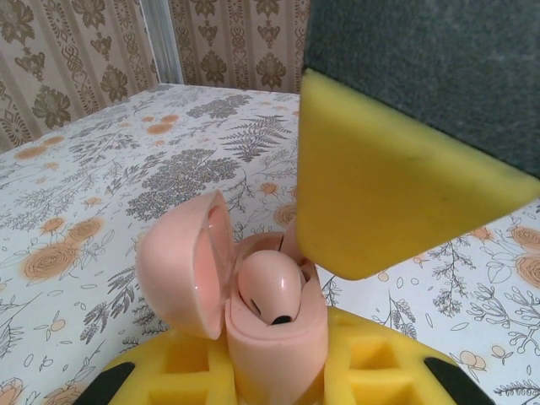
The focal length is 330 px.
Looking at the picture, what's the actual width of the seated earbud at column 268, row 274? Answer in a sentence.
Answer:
Measured across, the seated earbud at column 268, row 274 comes to 1.2cm.
